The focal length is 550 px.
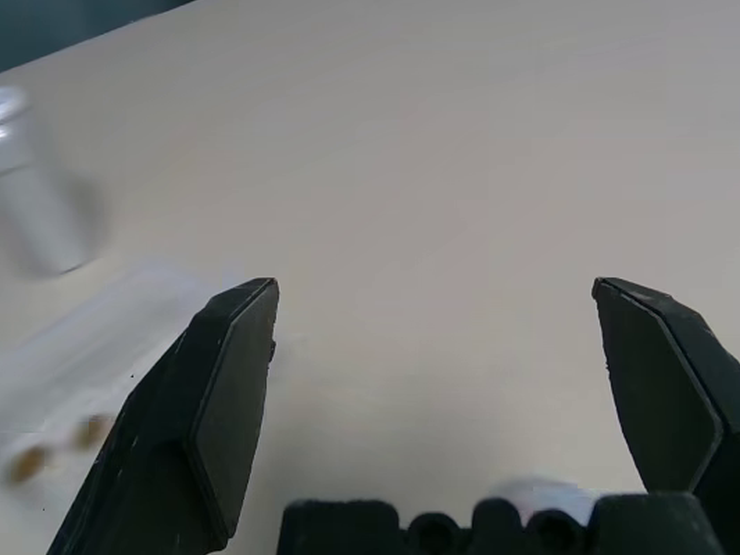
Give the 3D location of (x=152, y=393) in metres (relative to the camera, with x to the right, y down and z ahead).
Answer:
(-0.034, 0.018, 0.086)

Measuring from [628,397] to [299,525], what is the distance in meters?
0.072

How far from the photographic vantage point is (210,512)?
85mm

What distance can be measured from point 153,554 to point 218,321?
3.9cm

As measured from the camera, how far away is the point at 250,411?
4.12 inches

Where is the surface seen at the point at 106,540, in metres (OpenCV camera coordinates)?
(-0.031, 0.031, 0.066)

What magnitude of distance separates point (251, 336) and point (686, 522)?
0.078 m

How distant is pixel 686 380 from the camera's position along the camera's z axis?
8.4cm

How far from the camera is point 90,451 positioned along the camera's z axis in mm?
257

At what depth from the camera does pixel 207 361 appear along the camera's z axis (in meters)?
0.091

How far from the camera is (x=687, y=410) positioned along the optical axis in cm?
8.3

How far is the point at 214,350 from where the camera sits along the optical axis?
0.308ft

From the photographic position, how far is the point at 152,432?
0.259 ft

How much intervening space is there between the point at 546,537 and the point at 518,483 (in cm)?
17.3

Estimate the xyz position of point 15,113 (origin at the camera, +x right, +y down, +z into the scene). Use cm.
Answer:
(-21.5, -10.0, 33.5)

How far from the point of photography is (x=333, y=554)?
0.059 meters
